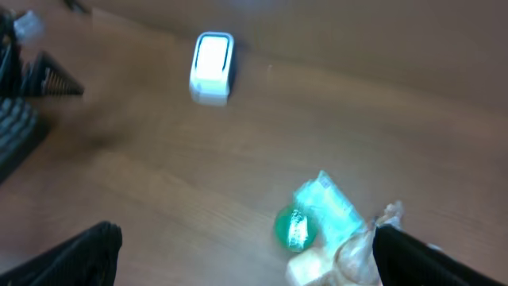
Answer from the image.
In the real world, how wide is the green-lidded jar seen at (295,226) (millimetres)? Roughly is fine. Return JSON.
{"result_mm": 64}
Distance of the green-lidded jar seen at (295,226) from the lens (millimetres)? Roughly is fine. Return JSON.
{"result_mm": 391}
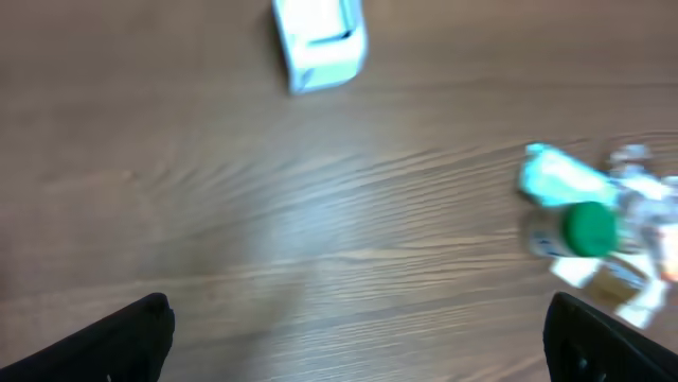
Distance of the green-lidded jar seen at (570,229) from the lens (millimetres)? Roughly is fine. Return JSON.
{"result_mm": 392}
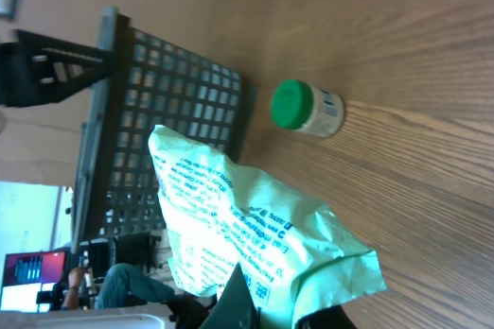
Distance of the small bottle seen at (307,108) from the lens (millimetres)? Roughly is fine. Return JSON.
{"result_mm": 389}
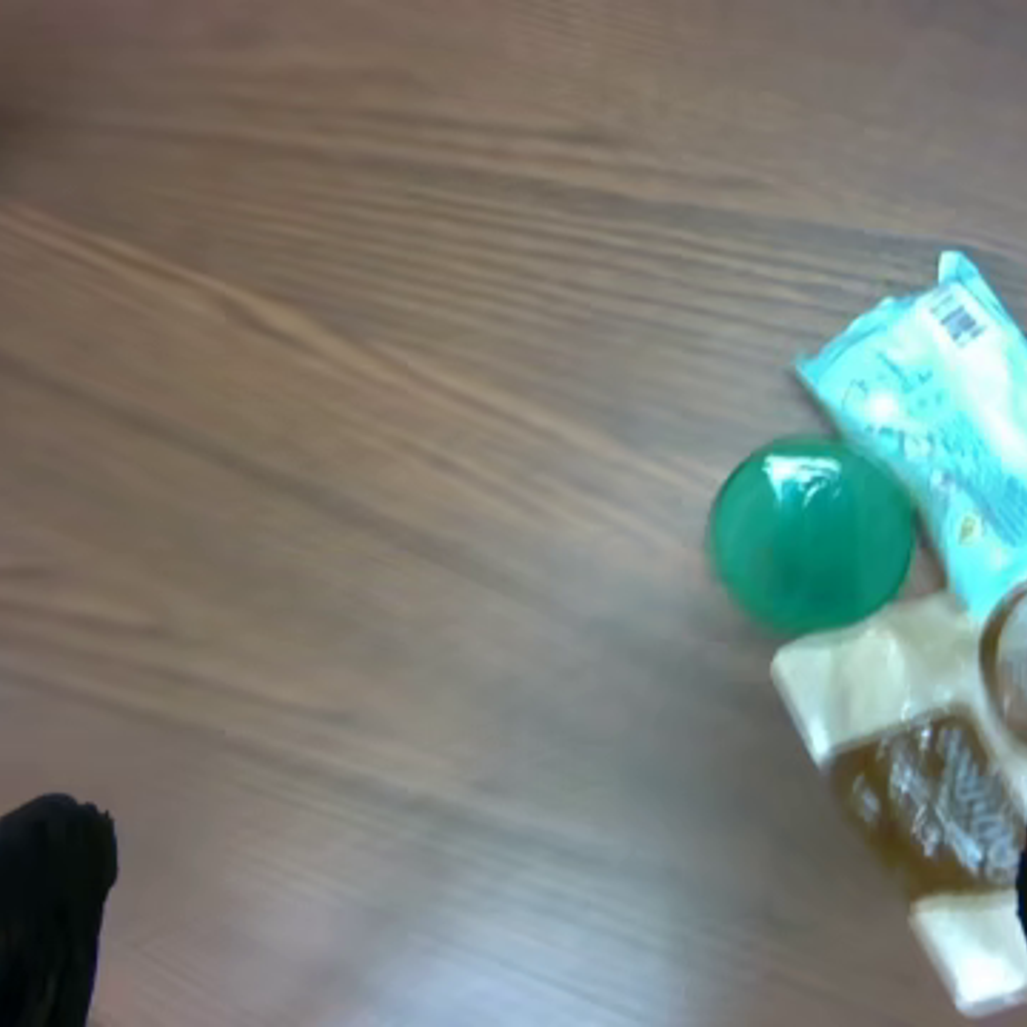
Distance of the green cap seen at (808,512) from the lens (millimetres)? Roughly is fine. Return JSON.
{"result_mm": 291}
